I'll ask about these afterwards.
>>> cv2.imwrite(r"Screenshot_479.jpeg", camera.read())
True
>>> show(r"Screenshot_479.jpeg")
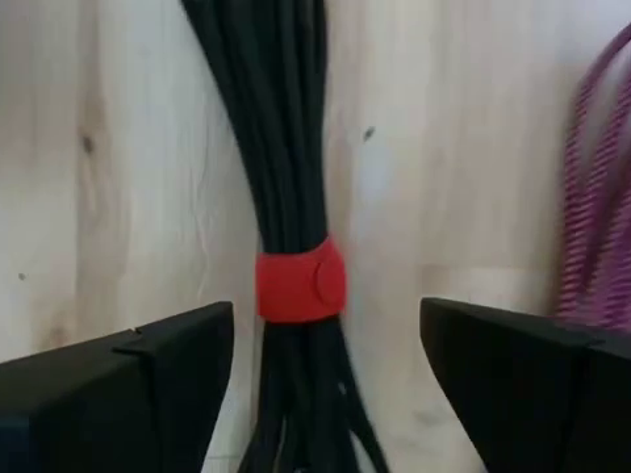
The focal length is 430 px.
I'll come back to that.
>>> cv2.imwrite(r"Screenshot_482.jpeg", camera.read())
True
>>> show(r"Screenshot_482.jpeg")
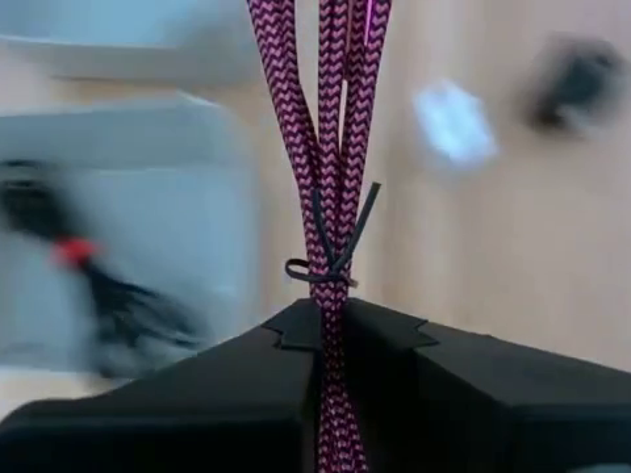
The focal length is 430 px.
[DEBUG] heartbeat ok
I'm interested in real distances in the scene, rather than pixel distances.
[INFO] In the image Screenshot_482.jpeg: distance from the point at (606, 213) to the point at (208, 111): 21.6 cm.
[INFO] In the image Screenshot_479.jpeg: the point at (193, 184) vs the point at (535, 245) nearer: The point at (193, 184).
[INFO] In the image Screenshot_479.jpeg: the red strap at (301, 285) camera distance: 10.8 cm.
